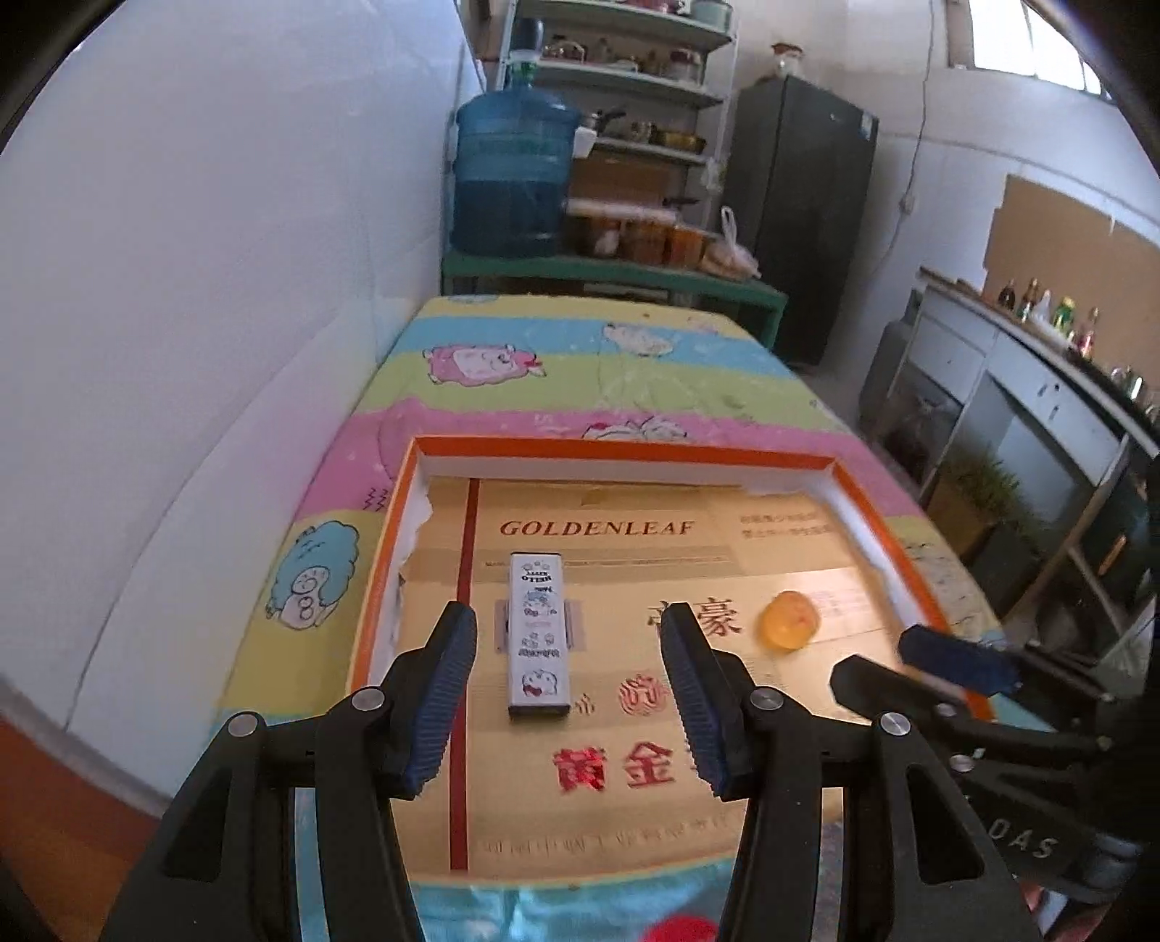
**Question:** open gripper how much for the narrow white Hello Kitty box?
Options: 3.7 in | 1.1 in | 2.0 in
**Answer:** 1.1 in

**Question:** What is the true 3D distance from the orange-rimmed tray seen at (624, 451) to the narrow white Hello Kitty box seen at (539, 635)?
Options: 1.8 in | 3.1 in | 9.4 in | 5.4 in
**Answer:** 5.4 in

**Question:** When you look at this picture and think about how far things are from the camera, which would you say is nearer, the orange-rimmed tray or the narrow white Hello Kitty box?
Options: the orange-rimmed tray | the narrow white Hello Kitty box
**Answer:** the narrow white Hello Kitty box

